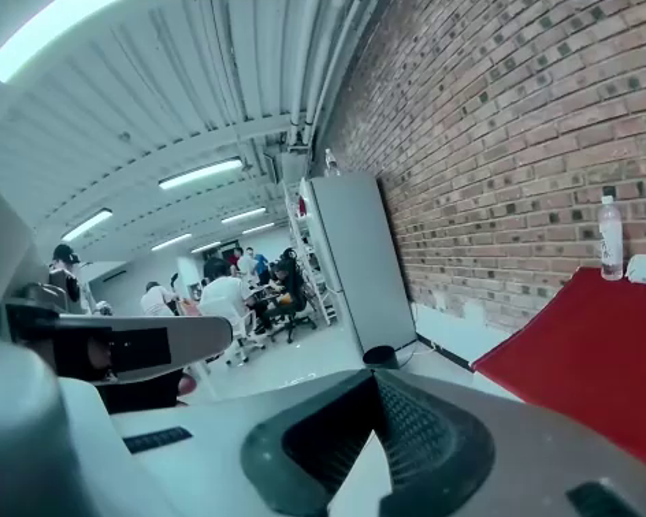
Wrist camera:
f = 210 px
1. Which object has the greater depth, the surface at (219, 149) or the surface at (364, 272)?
the surface at (219, 149)
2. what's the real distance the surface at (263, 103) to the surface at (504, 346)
~306 centimeters
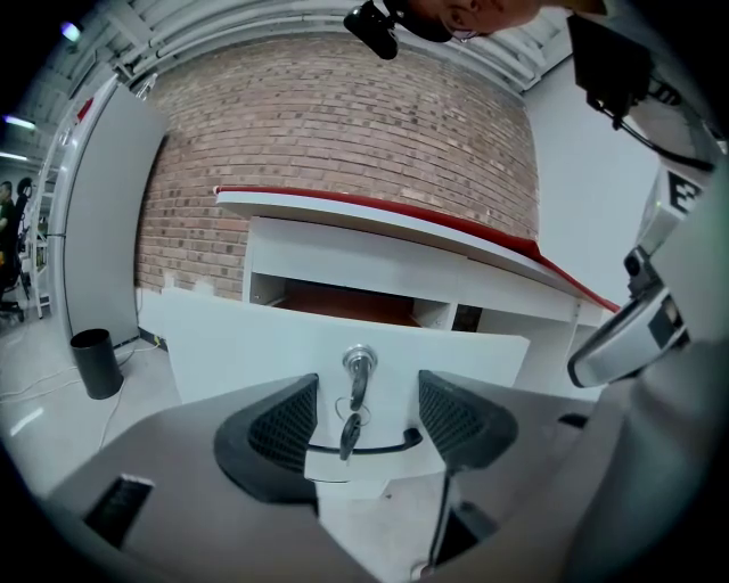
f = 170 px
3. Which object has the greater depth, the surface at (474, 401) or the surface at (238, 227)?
the surface at (238, 227)
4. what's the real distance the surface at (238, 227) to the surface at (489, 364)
~99 centimeters
